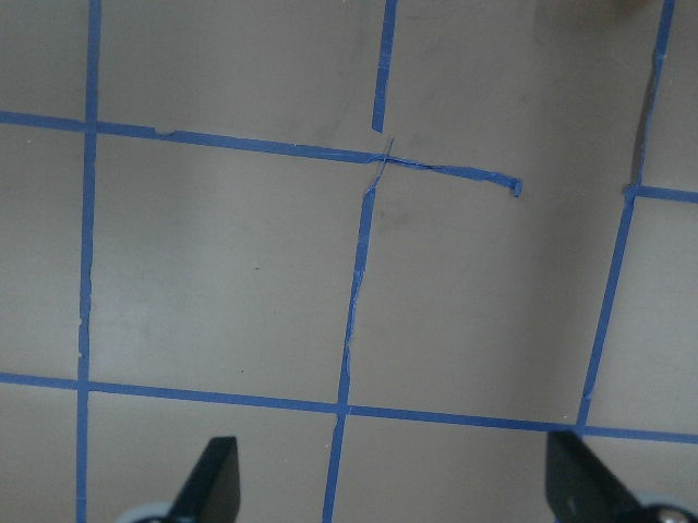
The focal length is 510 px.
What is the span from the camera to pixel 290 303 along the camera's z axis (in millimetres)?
470

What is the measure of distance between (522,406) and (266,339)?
0.259m

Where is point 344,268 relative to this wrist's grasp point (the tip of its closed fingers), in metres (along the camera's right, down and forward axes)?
(-0.018, -0.053, 0.306)

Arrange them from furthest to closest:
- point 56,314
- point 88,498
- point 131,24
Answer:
point 88,498 > point 56,314 > point 131,24

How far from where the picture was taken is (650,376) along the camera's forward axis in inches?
19.56

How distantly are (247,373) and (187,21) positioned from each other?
0.315 m

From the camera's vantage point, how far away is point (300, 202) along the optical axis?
0.453 metres

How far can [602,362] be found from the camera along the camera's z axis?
0.492 metres

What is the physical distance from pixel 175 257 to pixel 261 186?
0.102 m

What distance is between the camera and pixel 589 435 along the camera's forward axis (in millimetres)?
506

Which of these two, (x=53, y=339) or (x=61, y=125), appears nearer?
(x=61, y=125)

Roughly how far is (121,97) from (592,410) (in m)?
0.527

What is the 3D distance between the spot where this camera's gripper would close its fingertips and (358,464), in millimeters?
371

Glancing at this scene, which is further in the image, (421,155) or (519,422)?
(519,422)

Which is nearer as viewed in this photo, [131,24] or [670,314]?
[131,24]

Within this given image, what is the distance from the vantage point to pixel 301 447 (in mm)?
497

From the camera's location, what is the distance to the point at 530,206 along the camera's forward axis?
461mm

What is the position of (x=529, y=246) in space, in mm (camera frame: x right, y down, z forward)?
(165, -15, 468)

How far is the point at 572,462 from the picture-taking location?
0.420 ft

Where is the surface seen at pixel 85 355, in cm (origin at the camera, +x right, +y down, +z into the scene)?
(-24.7, 8.6, 47.2)

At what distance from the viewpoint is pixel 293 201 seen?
0.453m

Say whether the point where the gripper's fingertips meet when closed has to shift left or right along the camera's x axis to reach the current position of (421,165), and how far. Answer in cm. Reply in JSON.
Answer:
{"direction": "right", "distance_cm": 5.1}

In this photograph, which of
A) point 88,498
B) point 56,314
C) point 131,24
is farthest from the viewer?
point 88,498

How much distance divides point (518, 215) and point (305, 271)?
0.660ft

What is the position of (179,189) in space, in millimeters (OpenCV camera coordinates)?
(-151, -66, 447)

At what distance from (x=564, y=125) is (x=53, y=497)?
0.601m

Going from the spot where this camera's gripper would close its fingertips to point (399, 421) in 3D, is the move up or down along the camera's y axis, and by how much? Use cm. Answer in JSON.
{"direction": "down", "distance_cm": 9.7}
